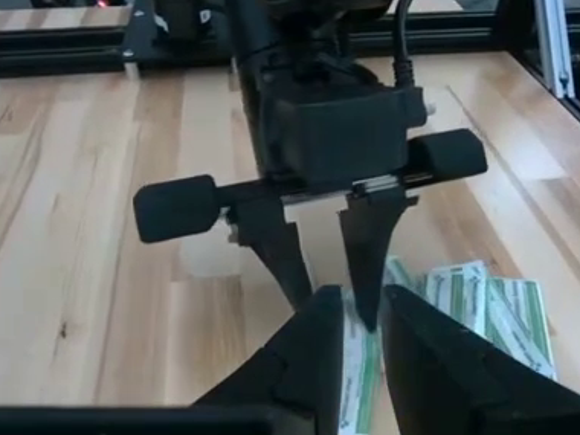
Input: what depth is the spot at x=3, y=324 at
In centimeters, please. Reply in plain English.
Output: The camera is separated from the spot at x=3, y=324 by 29.0 cm.
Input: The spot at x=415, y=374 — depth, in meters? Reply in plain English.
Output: In this image, the depth of the spot at x=415, y=374 is roughly 0.080 m.
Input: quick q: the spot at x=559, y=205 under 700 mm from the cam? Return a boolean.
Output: true
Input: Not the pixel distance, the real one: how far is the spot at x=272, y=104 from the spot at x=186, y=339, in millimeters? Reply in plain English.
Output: The vector from the spot at x=272, y=104 to the spot at x=186, y=339 has a length of 142 mm.
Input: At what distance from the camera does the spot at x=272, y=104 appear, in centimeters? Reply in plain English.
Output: The range from the camera to the spot at x=272, y=104 is 21.7 cm.
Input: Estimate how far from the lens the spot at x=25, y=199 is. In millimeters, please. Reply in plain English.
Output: The spot at x=25, y=199 appears at a camera distance of 373 mm.
